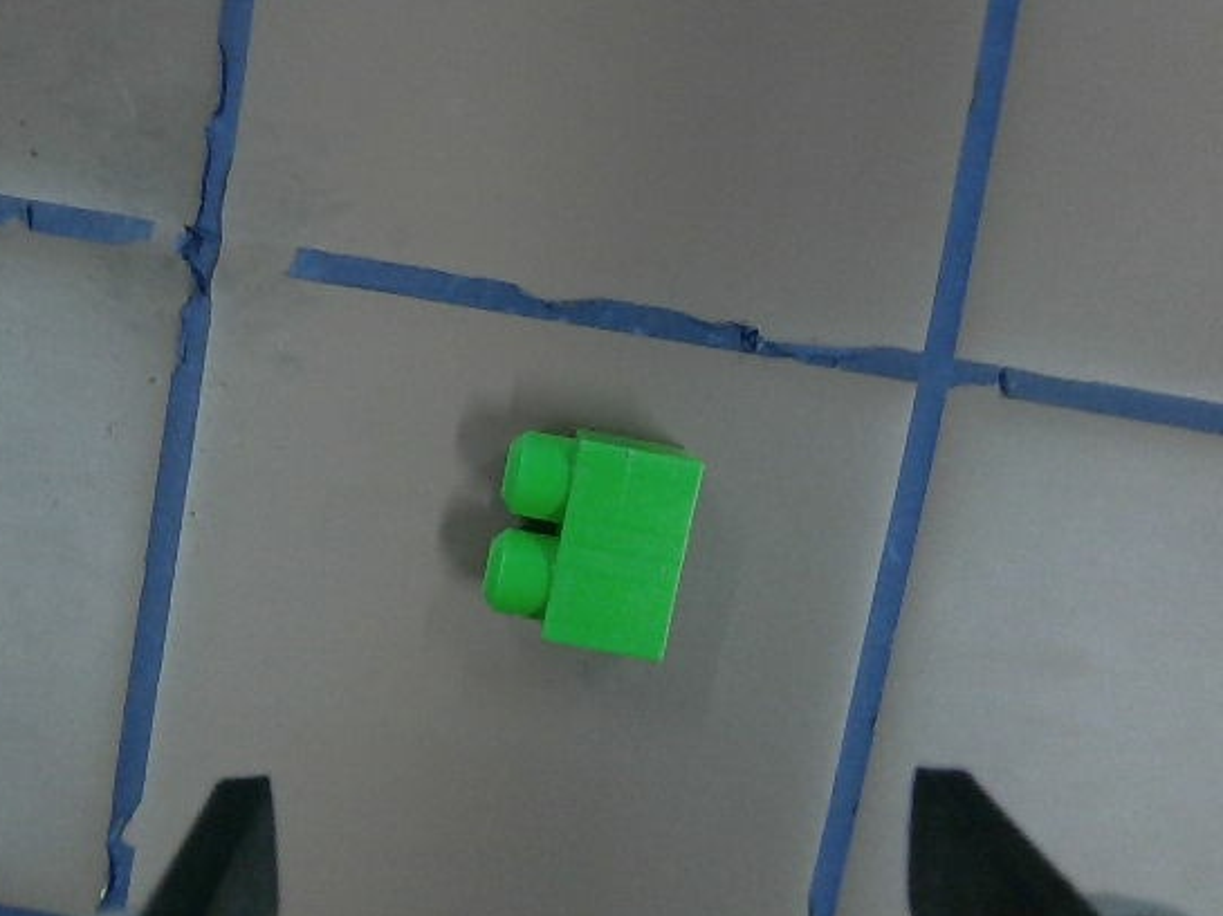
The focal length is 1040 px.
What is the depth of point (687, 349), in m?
0.338
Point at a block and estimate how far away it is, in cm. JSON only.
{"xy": [591, 569], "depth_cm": 31.1}
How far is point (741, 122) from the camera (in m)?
0.331
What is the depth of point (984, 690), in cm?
35.1
